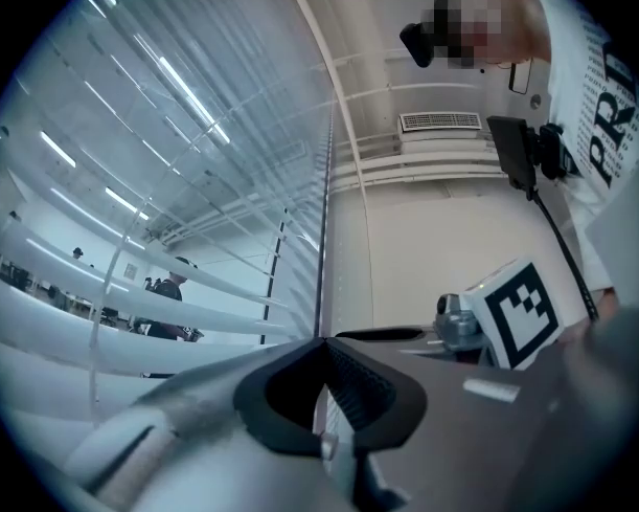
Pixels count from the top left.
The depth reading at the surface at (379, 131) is 176cm.
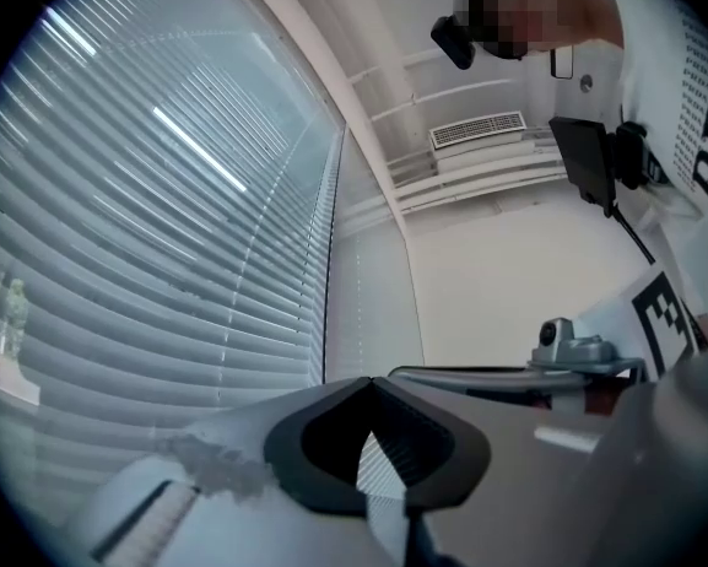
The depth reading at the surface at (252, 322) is 23cm.
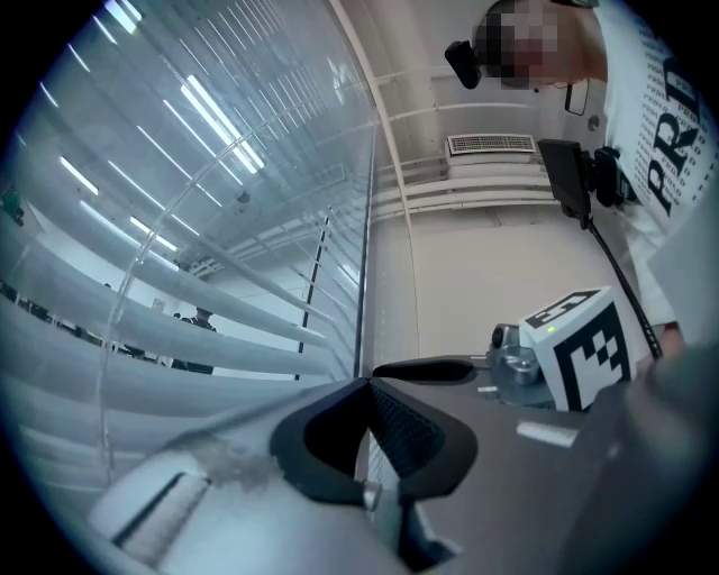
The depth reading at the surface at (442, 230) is 191cm.
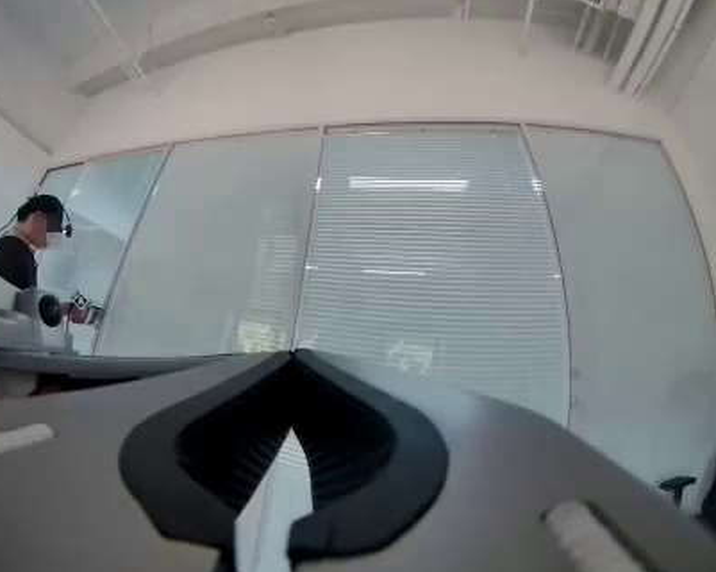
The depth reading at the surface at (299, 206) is 128cm.
